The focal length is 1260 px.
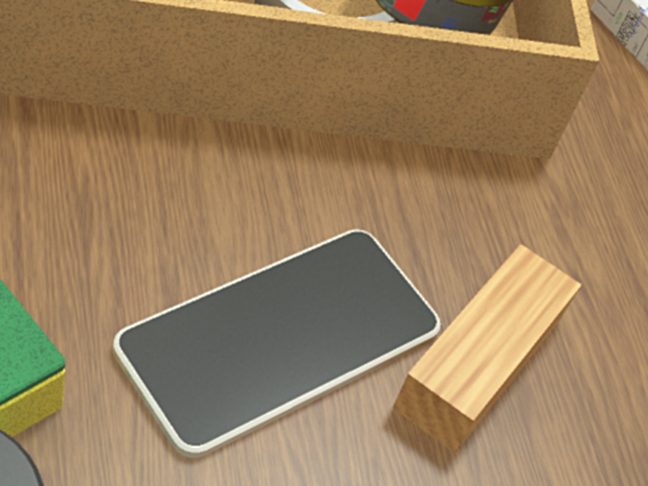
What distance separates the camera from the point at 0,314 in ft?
1.72

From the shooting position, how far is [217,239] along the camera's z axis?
0.62 m

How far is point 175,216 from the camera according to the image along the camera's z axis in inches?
24.53

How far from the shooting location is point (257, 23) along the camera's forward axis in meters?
0.62

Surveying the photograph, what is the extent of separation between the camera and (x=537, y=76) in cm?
64.8

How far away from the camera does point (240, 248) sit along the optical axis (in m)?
0.62

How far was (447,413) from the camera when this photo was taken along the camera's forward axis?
556 mm

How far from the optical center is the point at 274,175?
0.65 m
